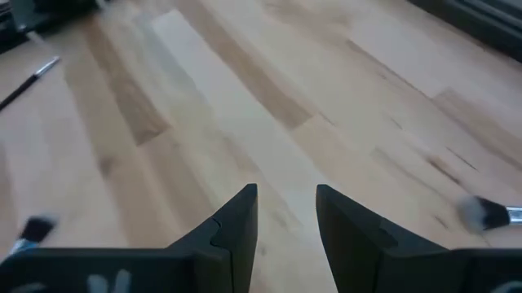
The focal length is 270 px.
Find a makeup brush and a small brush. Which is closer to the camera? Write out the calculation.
Makeup brush: at (484, 215), depth ≈ 19.5 cm
Small brush: at (41, 224), depth ≈ 24.7 cm
Depths: 19.5 < 24.7
Closer: makeup brush
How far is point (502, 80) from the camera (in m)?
0.25
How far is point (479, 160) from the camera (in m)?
0.22
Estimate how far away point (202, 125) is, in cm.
27.5
